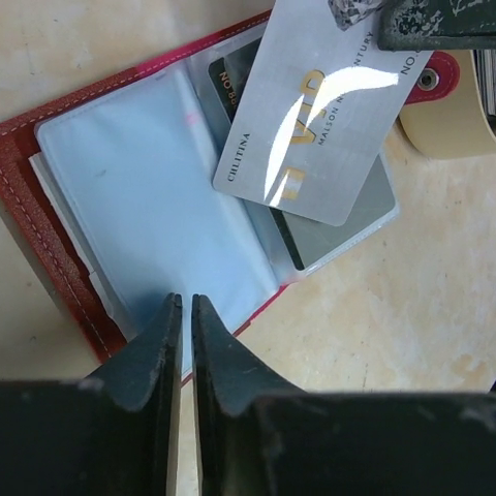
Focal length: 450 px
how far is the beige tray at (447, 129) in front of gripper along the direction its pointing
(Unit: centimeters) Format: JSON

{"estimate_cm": 10.9}

